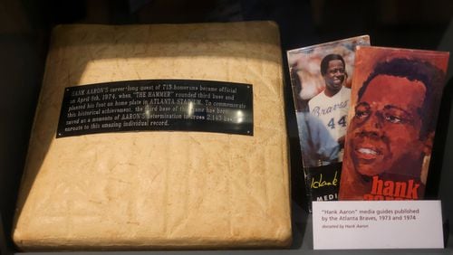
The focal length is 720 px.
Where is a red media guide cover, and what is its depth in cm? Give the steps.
Position in the image: (391, 122)
Edge pixels: (375, 198), (408, 50)
Apparent size = sqrt((408 - 375)**2 + (198 - 50)**2) = 152 px
Physical size ~ 20.3 cm
Distance from the camera = focal length * physical size / apparent size = 720 * 20.3 / 152 = 96.2 cm
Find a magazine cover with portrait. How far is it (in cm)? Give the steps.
Position in the image: (323, 109)
Edge pixels: (318, 200), (327, 42)
Apparent size = sqrt((327 - 318)**2 + (200 - 42)**2) = 158 px
Physical size ~ 21.8 cm
Distance from the camera = focal length * physical size / apparent size = 720 * 21.8 / 158 = 99.3 cm
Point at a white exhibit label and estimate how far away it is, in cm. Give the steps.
Position in the image: (377, 224)
Edge pixels: (313, 224), (441, 224)
Apparent size = 441 - 313 = 128 px
Physical size ~ 15.9 cm
Distance from the camera = focal length * physical size / apparent size = 720 * 15.9 / 128 = 89.4 cm
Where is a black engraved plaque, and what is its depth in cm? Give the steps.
Position in the image: (158, 107)
Edge pixels: (62, 108), (252, 105)
Apparent size = sqrt((252 - 62)**2 + (108 - 105)**2) = 190 px
Physical size ~ 25.5 cm
Distance from the camera = focal length * physical size / apparent size = 720 * 25.5 / 190 = 96.6 cm
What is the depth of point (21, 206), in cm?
92.8
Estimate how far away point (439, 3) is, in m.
0.971
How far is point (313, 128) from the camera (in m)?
0.996
